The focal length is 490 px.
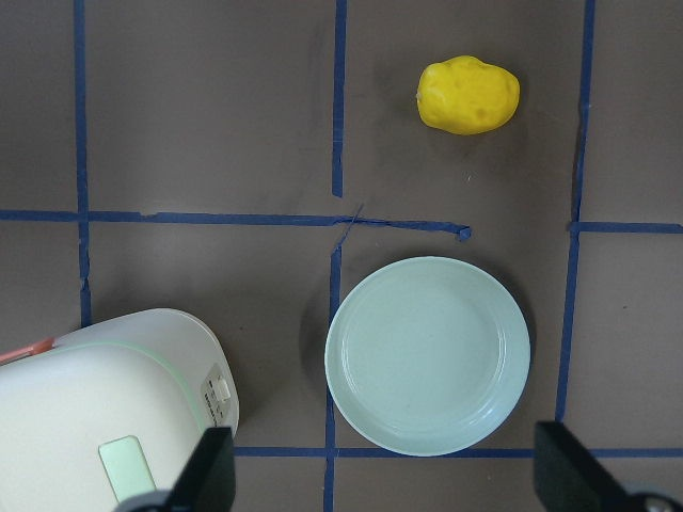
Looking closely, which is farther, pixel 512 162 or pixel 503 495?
pixel 503 495

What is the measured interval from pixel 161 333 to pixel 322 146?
0.223 meters

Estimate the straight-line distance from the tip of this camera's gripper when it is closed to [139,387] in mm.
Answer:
216

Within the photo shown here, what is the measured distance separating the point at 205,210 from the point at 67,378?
20.9 centimetres

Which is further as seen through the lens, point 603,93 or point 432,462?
point 432,462

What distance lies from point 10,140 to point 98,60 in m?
0.114

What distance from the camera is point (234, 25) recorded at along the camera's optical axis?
0.458 meters

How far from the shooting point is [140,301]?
48.7 cm

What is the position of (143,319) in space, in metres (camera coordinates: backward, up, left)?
(-0.420, -0.057, 0.174)

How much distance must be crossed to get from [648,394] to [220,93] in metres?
0.528

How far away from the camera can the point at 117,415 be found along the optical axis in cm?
31.1

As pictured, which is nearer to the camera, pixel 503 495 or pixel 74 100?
pixel 74 100

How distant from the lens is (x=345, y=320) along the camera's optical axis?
0.475 meters

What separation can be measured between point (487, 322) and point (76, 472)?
14.30 inches

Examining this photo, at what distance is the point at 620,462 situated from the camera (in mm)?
520

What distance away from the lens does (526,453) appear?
1.694 feet

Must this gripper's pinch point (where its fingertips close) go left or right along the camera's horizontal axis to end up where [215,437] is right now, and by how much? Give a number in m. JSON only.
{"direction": "left", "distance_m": 0.048}

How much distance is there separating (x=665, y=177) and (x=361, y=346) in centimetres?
34.3

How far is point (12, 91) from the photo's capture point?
1.507ft

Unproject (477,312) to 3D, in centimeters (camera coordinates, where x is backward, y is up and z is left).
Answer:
(-48.6, -5.8, -12.8)

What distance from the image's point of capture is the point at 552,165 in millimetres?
481

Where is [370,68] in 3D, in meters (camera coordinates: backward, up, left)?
(-0.465, 0.174, -0.022)

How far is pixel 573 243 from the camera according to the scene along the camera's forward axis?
1.610 feet

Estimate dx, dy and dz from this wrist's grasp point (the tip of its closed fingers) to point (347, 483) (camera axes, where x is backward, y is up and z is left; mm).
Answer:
(-355, -181, 11)

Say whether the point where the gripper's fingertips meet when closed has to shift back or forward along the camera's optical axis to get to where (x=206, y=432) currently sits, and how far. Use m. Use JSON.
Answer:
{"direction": "back", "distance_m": 0.020}
